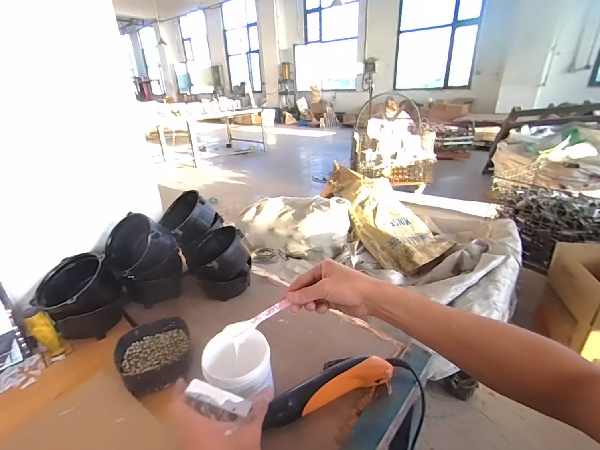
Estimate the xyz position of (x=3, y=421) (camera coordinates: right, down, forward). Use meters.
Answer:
(-0.452, 0.300, 0.466)

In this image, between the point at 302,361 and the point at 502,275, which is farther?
the point at 502,275

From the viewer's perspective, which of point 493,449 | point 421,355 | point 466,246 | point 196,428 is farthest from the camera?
point 466,246

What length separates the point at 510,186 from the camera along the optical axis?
208.7cm

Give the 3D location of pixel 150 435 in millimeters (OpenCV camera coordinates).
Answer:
(-208, 292, 425)

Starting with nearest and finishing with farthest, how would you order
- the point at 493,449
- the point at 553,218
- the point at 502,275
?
the point at 493,449, the point at 502,275, the point at 553,218

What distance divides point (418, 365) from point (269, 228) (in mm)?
1427

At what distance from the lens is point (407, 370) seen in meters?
0.504

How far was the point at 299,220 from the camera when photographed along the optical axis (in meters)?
1.795

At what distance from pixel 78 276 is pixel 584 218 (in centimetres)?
235.5

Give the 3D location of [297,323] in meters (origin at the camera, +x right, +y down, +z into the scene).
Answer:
(-0.005, 0.205, 0.636)

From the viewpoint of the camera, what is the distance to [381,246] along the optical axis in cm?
170.1

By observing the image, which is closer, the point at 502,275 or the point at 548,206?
the point at 502,275

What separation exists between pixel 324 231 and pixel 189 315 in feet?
3.819

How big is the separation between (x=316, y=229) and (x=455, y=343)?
137.4 cm

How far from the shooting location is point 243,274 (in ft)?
2.241

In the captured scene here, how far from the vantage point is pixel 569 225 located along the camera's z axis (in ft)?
5.816

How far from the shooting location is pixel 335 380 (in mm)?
467

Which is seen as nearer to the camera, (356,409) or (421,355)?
(356,409)

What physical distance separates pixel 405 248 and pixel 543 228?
99.0 cm

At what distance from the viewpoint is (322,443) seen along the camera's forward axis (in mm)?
429

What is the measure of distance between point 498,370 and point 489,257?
128.4cm

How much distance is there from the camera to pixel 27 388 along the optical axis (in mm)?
519
